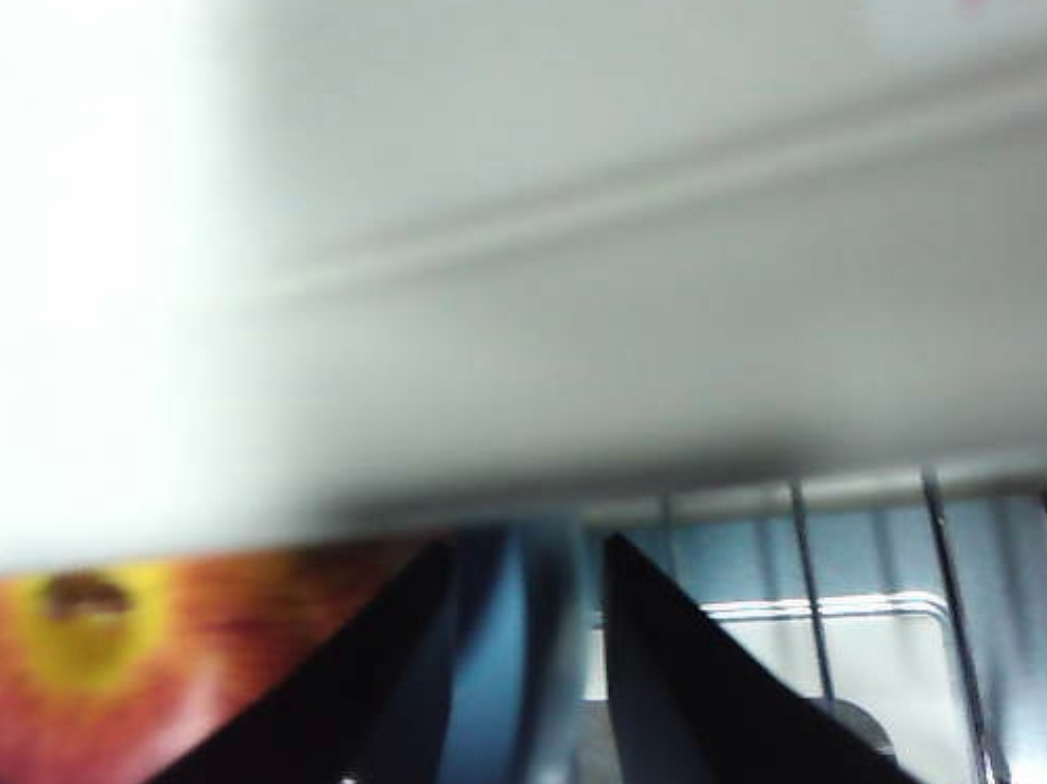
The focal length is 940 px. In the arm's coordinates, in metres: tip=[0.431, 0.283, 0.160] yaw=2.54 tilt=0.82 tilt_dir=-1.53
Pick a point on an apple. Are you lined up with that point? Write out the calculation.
Apple: pixel (91, 684)
Where the gripper would land if lowered vertically: (758, 581)
Gap right in the image ~ -0.061 m
Gap up in the image ~ -0.016 m
Image right, in the arm's axes = (cos(yaw), sin(yaw)) = (cos(2.54), sin(2.54)) = (-0.824, 0.566)
Image up, in the arm's axes = (-sin(yaw), cos(yaw)) = (-0.566, -0.824)
Move = gap right * image right + gap up * image up = -0.061 * (-0.824, 0.566) + (-0.016) * (-0.566, -0.824) = (0.059, -0.021) m
New position = tip + move = (0.431, 0.283) + (0.059, -0.021) = (0.490, 0.262) m
Length of the move = sqrt(0.059**2 + (-0.021)**2) = 0.063 m
Lined up (within 0.02 m)? 0.063 >= 0.02, so no
